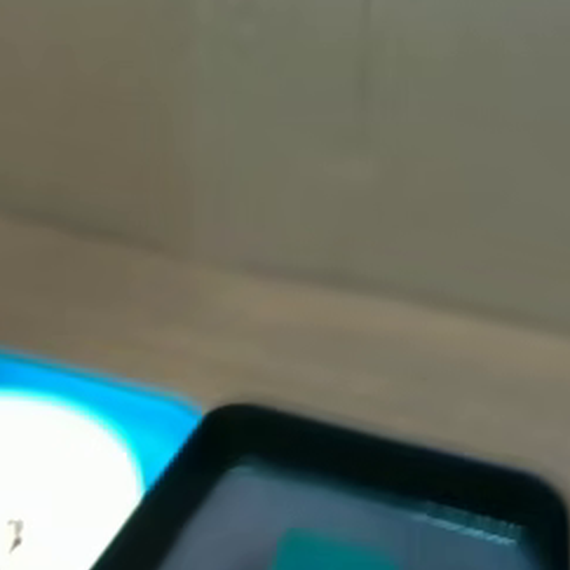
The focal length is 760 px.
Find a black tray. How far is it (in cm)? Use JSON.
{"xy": [273, 472], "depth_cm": 41.5}
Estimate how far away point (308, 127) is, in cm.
63.2
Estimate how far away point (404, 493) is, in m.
0.39
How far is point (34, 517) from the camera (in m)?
0.37
